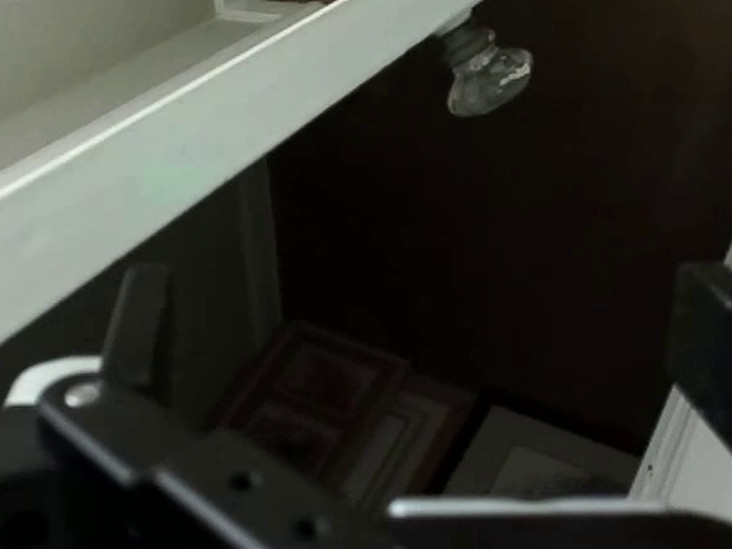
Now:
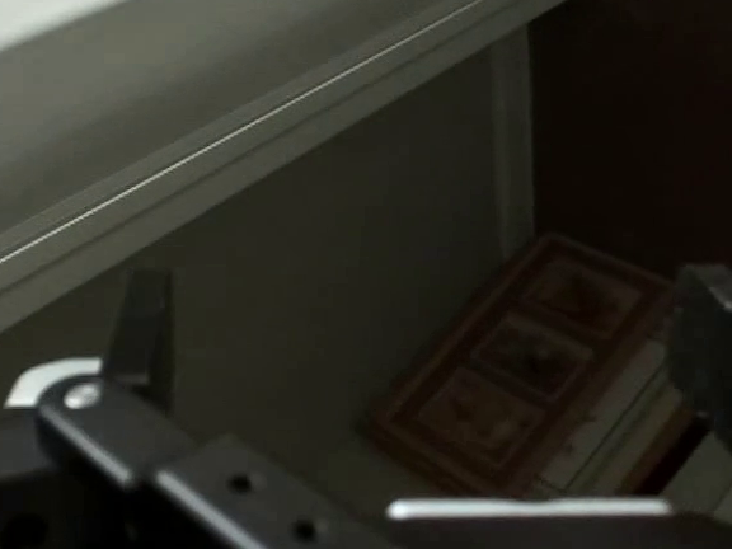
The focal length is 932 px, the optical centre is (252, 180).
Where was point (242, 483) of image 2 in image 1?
on the gripper
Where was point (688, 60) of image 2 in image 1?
[397, 168]
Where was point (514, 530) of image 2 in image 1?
on the gripper
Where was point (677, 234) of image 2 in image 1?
[402, 318]
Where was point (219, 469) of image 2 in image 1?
on the gripper
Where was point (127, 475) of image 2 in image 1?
on the gripper
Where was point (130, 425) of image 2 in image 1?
on the gripper
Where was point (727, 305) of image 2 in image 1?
on the gripper
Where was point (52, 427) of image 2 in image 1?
on the gripper
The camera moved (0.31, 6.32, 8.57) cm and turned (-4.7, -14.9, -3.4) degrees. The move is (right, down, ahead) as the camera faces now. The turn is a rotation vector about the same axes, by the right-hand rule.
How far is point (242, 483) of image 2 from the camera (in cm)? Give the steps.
Match in image 1: it moves with the camera, so can't triangulate
Depth ~ 9.1 cm
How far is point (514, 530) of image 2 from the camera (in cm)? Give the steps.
Match in image 1: it moves with the camera, so can't triangulate
Depth ~ 9.3 cm
